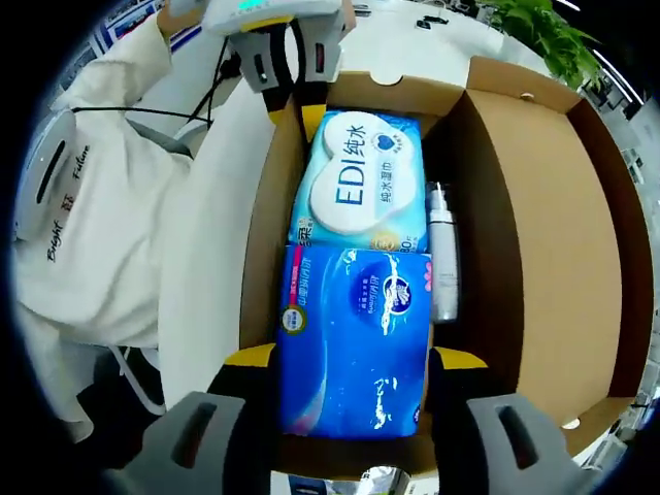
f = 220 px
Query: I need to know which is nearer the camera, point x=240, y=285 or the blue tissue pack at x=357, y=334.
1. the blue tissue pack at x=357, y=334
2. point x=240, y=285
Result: 1.
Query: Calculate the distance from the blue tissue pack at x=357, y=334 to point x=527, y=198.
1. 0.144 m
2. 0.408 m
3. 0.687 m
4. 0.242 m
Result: 1.
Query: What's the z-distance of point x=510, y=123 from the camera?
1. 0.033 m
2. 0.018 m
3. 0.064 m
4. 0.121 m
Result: 4.
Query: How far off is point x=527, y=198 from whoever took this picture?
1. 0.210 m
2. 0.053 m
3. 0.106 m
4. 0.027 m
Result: 3.
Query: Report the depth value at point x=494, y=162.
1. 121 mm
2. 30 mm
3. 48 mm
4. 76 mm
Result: 1.
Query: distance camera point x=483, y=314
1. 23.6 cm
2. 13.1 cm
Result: 2.
